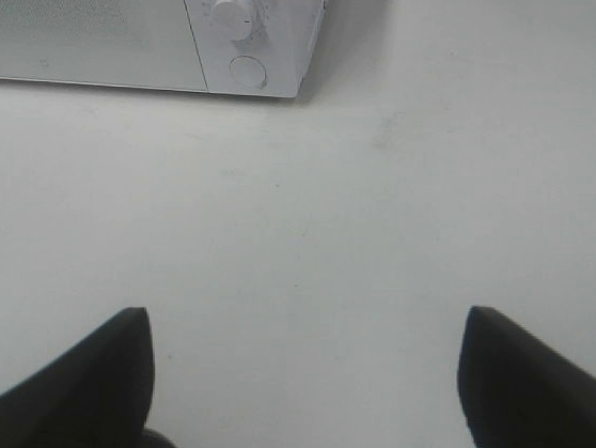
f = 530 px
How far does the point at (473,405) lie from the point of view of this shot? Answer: 11.3 cm
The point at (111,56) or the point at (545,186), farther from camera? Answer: the point at (111,56)
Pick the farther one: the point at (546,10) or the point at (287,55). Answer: the point at (546,10)
